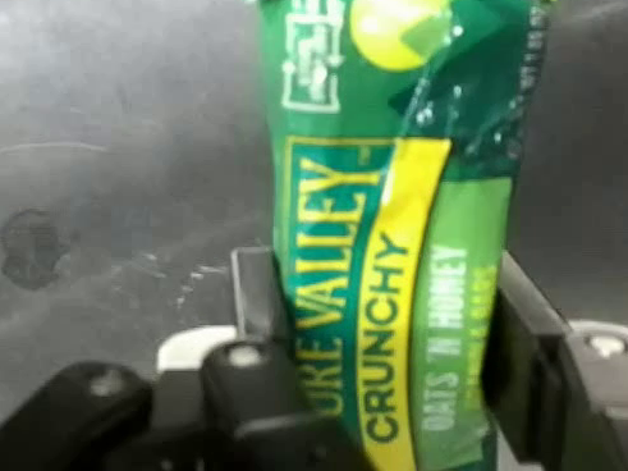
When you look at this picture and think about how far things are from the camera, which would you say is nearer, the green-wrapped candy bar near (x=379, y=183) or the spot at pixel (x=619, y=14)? In the comparison between the green-wrapped candy bar near (x=379, y=183) and the spot at pixel (x=619, y=14), the closer to the camera is the green-wrapped candy bar near (x=379, y=183).
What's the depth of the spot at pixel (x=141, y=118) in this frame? Looking through the camera, the spot at pixel (x=141, y=118) is about 24.7 centimetres away.
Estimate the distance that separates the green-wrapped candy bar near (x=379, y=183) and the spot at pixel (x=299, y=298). Between the green-wrapped candy bar near (x=379, y=183) and the spot at pixel (x=299, y=298), the distance is 2.2 centimetres.
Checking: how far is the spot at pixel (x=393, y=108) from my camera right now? The camera sees the spot at pixel (x=393, y=108) at a depth of 13.4 centimetres.
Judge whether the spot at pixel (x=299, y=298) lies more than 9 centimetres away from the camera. yes
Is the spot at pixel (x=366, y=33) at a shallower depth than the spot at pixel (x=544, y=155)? yes
